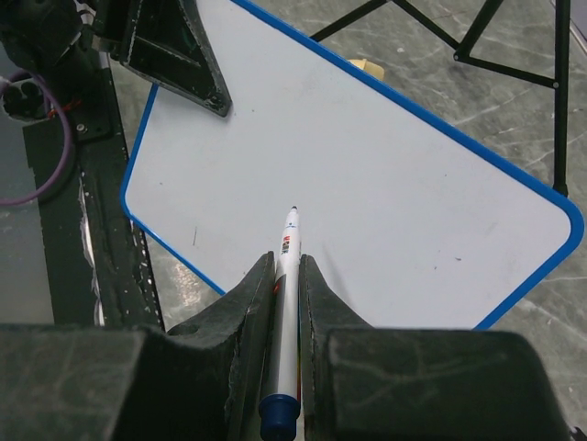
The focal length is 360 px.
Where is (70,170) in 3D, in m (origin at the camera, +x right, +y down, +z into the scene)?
(-0.306, -0.064, 0.475)

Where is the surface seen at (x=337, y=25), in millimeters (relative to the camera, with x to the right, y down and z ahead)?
(50, -266, 494)

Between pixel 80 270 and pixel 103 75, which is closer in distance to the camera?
pixel 80 270

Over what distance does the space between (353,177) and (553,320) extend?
1.251ft

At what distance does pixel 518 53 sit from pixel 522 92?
0.243 ft

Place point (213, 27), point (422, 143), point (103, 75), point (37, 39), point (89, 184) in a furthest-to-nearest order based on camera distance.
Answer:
point (103, 75) > point (89, 184) > point (37, 39) > point (213, 27) > point (422, 143)

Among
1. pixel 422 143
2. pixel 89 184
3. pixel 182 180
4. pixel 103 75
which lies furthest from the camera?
pixel 103 75

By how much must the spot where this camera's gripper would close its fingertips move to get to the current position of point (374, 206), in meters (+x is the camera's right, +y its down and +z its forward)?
(0.054, -0.026, 0.087)

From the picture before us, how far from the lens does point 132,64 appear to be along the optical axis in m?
0.256

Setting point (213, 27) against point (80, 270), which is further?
point (80, 270)

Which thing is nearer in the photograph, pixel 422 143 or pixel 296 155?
pixel 422 143

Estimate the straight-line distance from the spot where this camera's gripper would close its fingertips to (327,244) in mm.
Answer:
110

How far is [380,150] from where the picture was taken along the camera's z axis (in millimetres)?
226

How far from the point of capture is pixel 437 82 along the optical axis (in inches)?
21.49

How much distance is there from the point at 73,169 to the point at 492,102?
60.6cm

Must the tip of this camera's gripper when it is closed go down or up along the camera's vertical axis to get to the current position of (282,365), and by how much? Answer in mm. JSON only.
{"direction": "down", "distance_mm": 19}

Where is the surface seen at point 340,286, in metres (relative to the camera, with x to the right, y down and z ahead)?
(0.029, 0.049, 0.260)

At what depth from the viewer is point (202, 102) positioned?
0.258 metres

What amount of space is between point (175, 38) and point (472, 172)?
0.714 feet

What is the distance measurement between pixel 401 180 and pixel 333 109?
62mm

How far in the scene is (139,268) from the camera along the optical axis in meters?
0.443

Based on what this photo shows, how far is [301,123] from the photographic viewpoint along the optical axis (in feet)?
0.793

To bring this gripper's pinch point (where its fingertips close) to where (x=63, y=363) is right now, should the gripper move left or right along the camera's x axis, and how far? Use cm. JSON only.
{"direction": "left", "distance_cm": 1.6}

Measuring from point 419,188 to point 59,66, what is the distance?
1.554ft

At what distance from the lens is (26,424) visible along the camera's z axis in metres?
0.029

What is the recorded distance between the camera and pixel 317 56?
226 mm

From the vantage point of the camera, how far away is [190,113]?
10.81 inches
